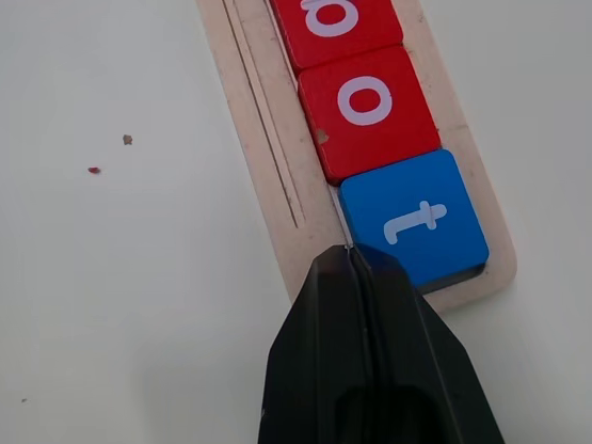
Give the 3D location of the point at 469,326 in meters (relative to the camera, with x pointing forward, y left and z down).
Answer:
(0.116, -0.049, 0.029)

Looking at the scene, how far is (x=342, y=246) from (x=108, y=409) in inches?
3.30

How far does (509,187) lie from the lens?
12.4 centimetres

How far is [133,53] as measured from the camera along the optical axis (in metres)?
0.134

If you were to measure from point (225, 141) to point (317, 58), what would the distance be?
0.038m

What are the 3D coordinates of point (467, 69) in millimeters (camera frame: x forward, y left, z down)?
(130, -54, -48)

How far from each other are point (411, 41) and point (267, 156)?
2.15 inches

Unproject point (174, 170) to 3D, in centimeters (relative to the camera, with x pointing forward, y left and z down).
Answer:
(12.8, 3.7, -1.6)

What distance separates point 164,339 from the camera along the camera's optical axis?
4.77 inches

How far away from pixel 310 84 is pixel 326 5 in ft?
0.077

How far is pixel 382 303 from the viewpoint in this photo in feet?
0.224

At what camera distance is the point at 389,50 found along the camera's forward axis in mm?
111

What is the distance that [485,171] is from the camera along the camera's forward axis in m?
0.119

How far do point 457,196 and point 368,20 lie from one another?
0.174ft

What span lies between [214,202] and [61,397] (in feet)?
0.230

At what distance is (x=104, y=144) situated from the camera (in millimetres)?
130

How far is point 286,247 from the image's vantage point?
11.0 cm

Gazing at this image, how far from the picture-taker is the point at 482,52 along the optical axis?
0.429ft
